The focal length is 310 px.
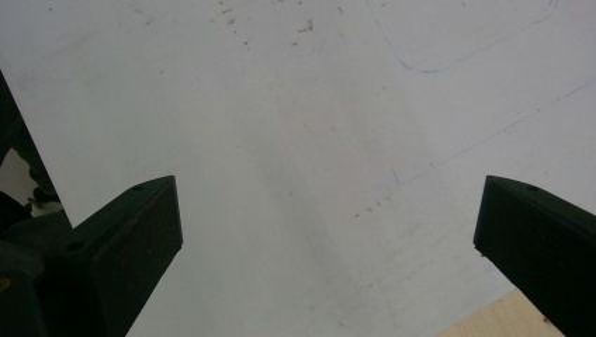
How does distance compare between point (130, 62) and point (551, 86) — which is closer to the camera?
point (130, 62)

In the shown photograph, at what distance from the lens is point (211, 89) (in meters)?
0.255

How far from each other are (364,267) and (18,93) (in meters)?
0.314

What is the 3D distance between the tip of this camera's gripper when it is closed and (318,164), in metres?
0.143

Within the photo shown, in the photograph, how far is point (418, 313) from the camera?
0.248 meters

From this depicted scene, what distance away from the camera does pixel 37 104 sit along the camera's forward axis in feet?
0.804

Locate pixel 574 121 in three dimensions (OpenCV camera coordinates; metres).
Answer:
(0.249, -0.042, 0.273)

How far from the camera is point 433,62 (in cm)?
26.9

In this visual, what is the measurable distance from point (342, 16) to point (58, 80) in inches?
9.59

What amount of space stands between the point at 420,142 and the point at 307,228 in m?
0.122

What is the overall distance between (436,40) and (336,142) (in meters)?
0.131

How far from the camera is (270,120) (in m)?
0.255

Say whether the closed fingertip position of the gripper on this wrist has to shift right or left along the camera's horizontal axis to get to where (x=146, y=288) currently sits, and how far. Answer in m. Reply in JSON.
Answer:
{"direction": "left", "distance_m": 0.046}

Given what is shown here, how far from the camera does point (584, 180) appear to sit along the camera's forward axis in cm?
26.9

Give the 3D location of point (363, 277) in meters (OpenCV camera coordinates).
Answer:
(0.054, 0.089, 0.248)

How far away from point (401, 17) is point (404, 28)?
11 millimetres

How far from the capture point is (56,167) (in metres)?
0.242

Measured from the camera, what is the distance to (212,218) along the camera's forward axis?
0.246 metres

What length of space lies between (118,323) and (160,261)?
19 millimetres

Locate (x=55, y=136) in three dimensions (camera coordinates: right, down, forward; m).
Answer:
(-0.195, -0.025, 0.244)

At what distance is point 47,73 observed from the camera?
24.8cm

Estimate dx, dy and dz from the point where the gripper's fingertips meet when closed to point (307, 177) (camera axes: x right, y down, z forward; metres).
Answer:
(-0.001, 0.001, 0.141)

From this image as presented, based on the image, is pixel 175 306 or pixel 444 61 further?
pixel 444 61

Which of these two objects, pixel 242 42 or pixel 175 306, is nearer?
pixel 175 306

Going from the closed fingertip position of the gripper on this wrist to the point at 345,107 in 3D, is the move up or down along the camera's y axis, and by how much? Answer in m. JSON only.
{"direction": "up", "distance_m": 0.058}
